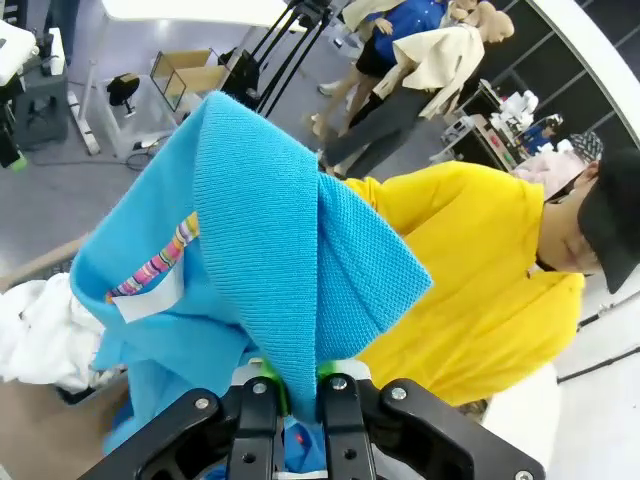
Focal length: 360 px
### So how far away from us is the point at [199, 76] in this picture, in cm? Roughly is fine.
Roughly 193 centimeters.

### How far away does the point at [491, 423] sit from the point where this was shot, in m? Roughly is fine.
The point at [491, 423] sits about 1.11 meters away.

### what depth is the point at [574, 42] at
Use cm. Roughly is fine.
I'd say 420 centimeters.

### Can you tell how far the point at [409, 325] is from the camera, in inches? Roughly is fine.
Roughly 29 inches from the viewpoint.

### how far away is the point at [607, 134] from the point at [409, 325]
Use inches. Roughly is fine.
About 261 inches, straight-line.

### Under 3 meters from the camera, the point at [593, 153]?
yes

